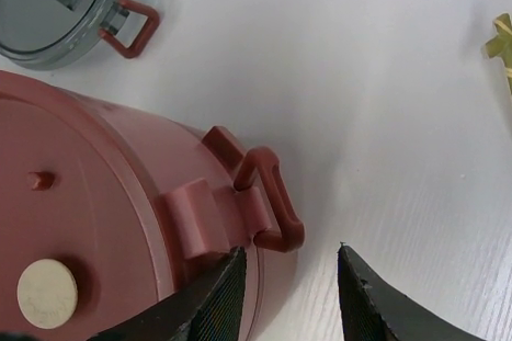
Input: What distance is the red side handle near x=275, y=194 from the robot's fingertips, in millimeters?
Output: 27 millimeters
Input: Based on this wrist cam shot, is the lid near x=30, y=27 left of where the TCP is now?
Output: yes
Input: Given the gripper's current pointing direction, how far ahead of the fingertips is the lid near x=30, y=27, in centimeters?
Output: 19.0 centimeters
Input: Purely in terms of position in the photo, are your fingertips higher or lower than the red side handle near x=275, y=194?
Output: lower
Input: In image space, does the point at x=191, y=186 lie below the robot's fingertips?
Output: no
